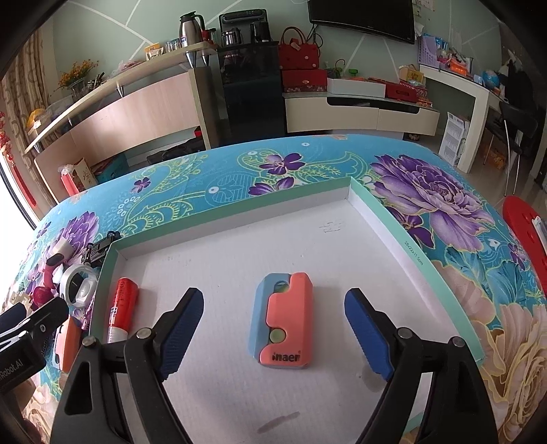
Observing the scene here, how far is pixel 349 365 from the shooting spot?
0.393ft

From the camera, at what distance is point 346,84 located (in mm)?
1018

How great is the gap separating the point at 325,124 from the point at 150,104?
1165mm

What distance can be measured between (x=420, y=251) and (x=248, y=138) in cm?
122.6

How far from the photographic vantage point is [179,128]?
1.20m

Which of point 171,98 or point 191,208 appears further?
point 171,98

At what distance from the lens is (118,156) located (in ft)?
4.24

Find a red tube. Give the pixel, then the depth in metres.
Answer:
(121, 309), 0.144 metres

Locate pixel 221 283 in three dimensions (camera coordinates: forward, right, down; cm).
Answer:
(17.9, -4.5, 4.4)

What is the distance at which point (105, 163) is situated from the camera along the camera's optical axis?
1.20 m

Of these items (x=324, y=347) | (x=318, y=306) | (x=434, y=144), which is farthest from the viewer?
(x=434, y=144)

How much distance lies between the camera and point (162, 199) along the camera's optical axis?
0.28m

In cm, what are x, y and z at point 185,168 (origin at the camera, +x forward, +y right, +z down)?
(32.5, -14.9, -11.4)

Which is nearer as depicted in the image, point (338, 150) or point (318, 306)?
point (318, 306)

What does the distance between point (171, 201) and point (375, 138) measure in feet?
1.28

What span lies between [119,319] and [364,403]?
0.676 feet

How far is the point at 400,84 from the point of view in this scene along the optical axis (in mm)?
1148

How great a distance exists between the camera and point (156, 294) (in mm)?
174
